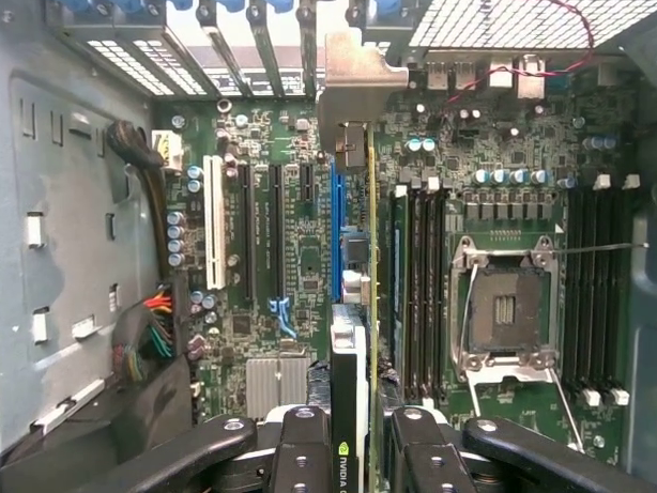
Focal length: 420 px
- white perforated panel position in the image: (503, 18)
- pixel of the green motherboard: (256, 258)
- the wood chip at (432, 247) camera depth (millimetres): not in view
